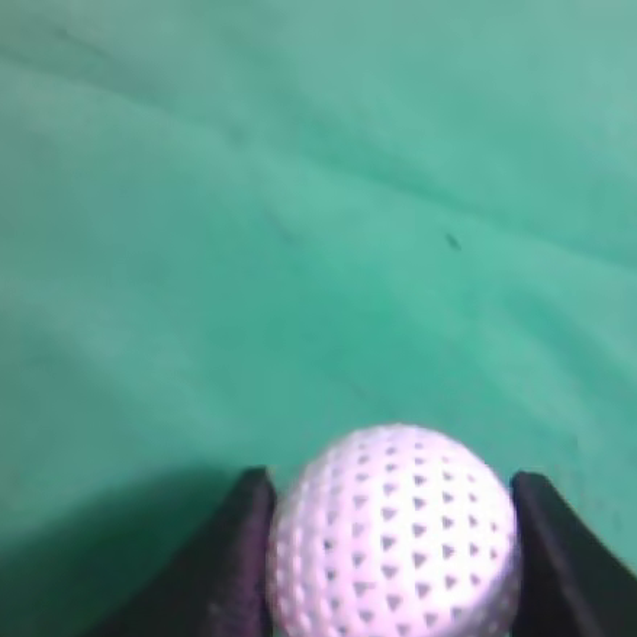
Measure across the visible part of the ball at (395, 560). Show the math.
Physical size ≈ 3.5 cm
Endpoints: (270, 560), (518, 560)
Size in the image = 518 - 270 = 248 px
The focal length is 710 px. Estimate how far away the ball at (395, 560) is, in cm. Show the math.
Depth = focal length * physical size / size in the image = 710 * 3.5 / 248 = 10.0 cm
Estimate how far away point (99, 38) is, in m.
0.172
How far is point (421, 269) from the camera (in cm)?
18.5
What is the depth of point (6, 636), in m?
0.198
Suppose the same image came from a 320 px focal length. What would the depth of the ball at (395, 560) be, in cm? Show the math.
Depth = focal length * physical size / size in the image = 320 * 3.5 / 248 = 4.5 cm
